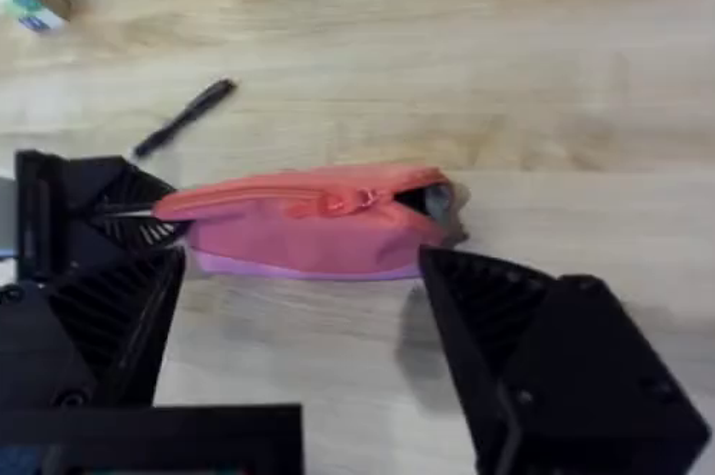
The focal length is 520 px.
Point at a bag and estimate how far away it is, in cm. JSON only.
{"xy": [327, 223], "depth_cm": 34.5}
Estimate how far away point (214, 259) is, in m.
0.439
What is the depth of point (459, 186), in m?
0.395
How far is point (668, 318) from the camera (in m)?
0.317
